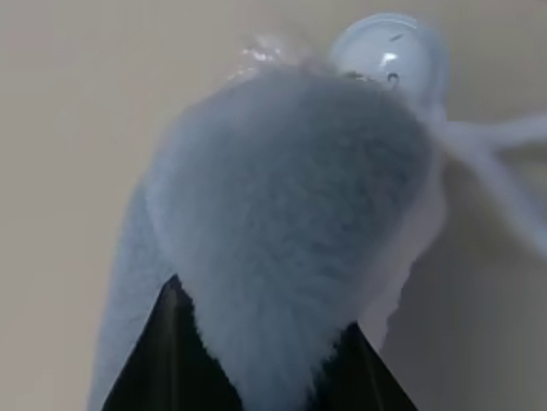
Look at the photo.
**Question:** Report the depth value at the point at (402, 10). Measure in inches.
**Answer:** around 6.4 inches

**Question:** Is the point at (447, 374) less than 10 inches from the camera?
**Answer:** yes

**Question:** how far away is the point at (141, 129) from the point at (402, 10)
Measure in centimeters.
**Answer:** around 6.6 centimeters

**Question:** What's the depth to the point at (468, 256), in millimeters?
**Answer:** around 152 millimeters

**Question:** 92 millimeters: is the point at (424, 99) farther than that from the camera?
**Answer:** yes

